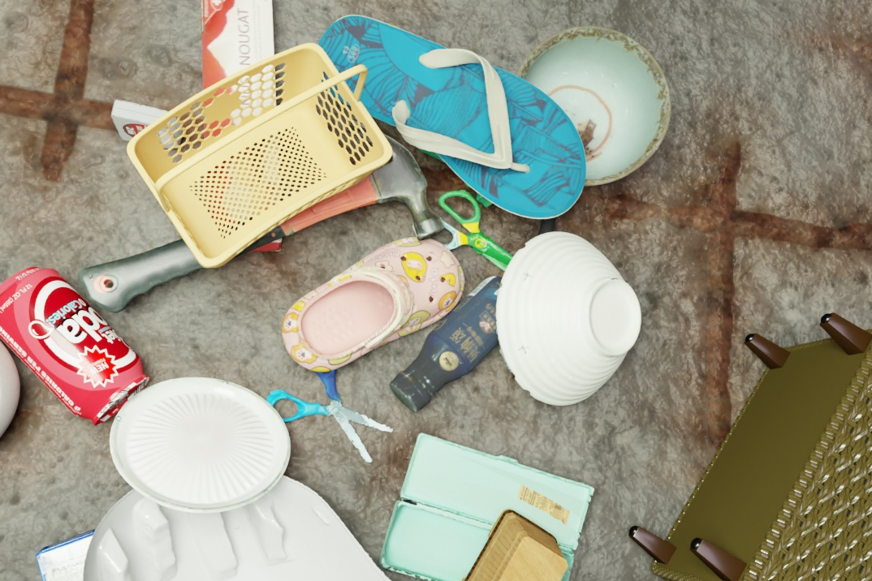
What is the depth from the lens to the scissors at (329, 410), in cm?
73.2
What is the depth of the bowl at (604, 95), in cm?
77.7
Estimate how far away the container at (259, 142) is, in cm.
61.0
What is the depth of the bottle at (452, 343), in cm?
74.0
